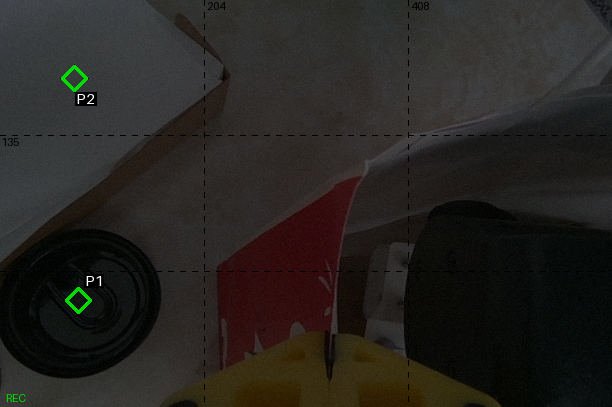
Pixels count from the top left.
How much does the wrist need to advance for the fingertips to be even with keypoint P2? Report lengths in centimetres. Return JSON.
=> {"result_cm": 21.7}
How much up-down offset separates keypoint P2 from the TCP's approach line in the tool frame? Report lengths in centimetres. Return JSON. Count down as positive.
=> {"down_cm": -2.1}
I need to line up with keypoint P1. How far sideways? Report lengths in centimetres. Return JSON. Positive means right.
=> {"right_cm": -16.0}
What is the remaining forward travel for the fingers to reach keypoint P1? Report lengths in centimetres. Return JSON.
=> {"result_cm": 14.5}
